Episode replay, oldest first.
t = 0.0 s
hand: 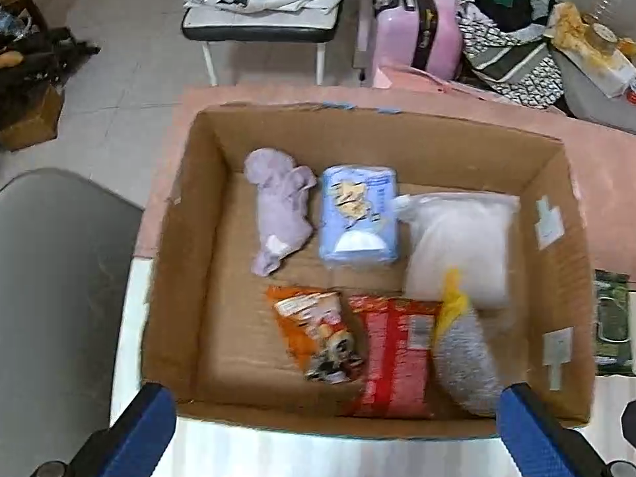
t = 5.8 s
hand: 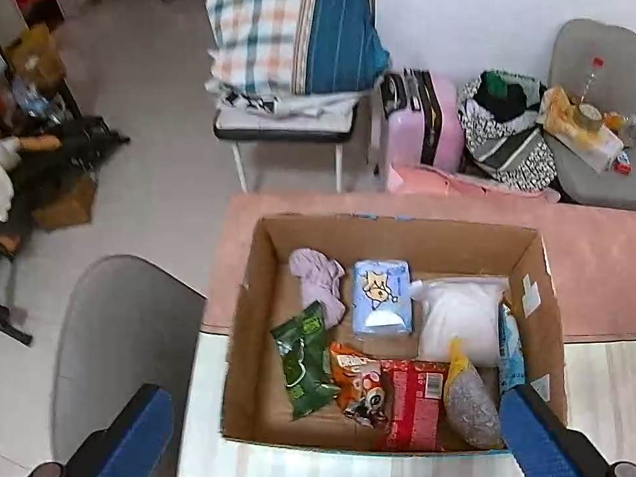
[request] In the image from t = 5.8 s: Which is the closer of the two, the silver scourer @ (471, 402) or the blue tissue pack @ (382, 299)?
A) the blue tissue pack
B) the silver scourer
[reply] B) the silver scourer
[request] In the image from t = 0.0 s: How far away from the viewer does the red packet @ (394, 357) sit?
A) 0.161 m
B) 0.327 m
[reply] B) 0.327 m
